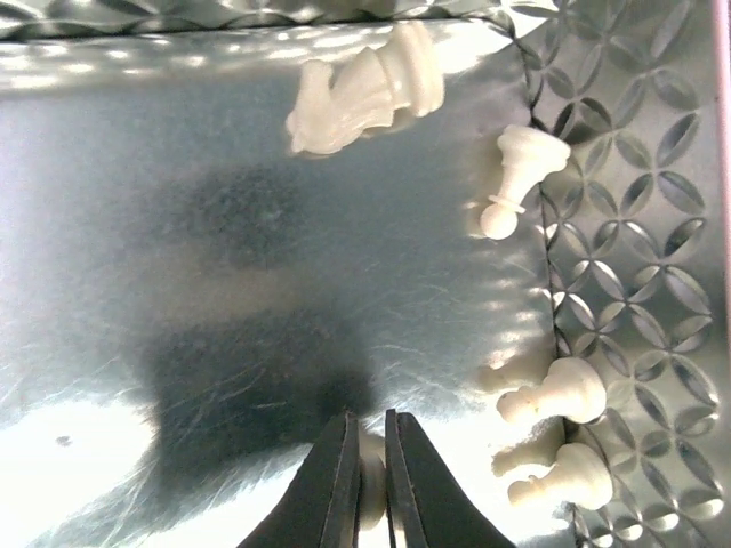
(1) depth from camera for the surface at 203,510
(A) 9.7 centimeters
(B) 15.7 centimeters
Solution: A
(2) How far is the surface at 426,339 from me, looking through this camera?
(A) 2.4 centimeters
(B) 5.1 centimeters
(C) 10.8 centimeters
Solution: C
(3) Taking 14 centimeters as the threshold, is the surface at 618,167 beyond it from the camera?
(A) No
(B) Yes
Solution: A
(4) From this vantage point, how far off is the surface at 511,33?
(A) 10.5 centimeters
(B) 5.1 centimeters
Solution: A
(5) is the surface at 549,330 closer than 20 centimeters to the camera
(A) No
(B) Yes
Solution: B
